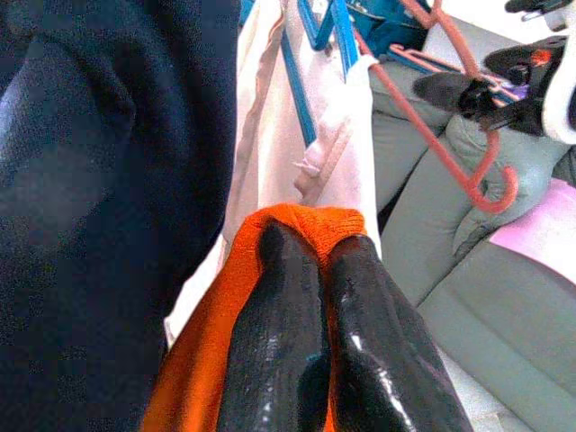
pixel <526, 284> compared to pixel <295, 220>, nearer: Pixel <295, 220>.
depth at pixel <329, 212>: 0.085 m.
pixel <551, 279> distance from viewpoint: 0.656 m.
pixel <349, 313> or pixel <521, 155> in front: Pixel <349, 313>.
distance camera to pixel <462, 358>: 0.908 m.
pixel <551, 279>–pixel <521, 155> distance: 0.234 m.
